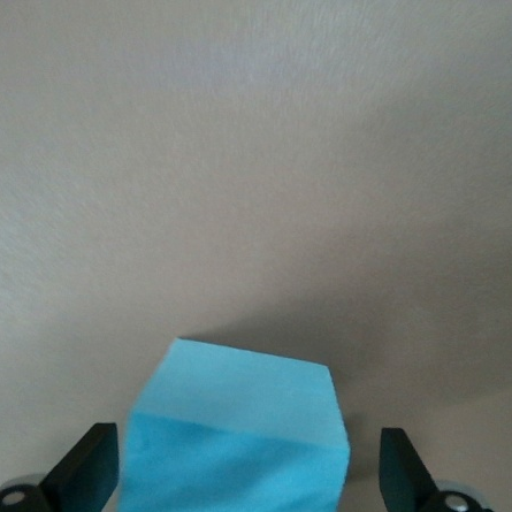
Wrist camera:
Q1. Current distance from fingertips to the light blue cube at (x=232, y=455)?
A1. About 4.8 cm

